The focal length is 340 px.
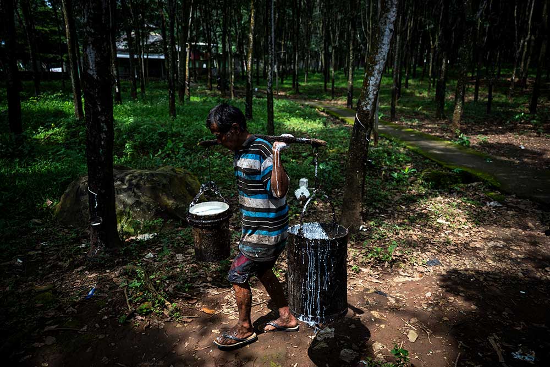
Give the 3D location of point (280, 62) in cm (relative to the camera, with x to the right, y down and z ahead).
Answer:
(63, -1327, 3694)

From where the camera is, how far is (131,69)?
17594 mm

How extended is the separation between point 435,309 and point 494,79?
2673cm

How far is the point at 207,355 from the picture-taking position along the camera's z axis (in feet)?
10.2

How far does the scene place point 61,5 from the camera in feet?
46.2

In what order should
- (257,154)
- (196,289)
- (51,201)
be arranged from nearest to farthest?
(257,154), (196,289), (51,201)

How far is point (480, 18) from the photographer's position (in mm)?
11773

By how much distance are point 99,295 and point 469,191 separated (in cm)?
703

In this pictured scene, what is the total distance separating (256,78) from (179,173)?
33864 millimetres

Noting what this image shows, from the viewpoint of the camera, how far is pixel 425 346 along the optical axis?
10.4 ft

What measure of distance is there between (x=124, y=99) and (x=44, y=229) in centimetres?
1440

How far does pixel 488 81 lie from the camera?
83.1 feet

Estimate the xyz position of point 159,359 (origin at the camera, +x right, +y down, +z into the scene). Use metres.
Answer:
(-1.06, 1.60, 3.07)

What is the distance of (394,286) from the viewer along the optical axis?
4.26 m

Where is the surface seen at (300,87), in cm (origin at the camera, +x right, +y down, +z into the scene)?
(228, -871, 3064)

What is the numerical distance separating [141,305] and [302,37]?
30281 mm

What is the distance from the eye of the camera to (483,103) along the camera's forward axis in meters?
18.8

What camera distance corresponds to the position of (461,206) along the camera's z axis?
6.48 meters

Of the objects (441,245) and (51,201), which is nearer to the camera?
(441,245)

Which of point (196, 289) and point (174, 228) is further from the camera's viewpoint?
point (174, 228)

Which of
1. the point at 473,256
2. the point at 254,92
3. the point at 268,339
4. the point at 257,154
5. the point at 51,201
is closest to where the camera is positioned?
the point at 257,154

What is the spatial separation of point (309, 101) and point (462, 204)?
1808 centimetres

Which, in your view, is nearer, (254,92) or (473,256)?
(473,256)
